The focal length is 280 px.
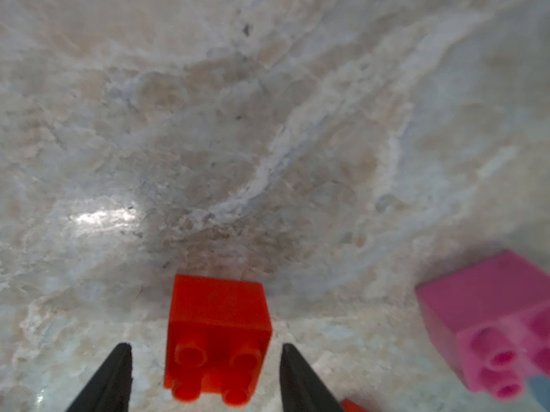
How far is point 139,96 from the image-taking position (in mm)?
67

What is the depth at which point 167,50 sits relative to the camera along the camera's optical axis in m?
0.06

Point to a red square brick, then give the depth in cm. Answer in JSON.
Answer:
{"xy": [217, 316], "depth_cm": 8.2}

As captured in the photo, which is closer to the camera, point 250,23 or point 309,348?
point 250,23

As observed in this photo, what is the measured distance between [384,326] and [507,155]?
67 millimetres

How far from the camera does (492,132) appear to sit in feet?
0.31

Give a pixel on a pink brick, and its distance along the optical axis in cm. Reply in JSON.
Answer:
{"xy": [500, 316], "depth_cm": 9.9}

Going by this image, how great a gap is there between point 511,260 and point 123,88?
130 mm

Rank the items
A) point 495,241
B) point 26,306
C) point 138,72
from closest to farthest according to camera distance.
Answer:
point 138,72 < point 26,306 < point 495,241

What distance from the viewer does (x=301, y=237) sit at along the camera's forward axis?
0.10 metres

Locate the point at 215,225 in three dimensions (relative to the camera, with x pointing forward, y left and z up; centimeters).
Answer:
(8.8, 2.0, -0.6)

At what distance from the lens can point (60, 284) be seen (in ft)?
0.28

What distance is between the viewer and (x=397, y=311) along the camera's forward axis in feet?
0.39

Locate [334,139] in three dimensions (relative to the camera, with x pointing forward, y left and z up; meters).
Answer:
(0.084, -0.016, 0.018)

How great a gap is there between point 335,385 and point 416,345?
37 millimetres

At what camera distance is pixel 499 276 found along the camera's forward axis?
0.11 m

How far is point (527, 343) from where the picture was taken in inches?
4.05

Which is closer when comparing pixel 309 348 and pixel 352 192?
pixel 352 192
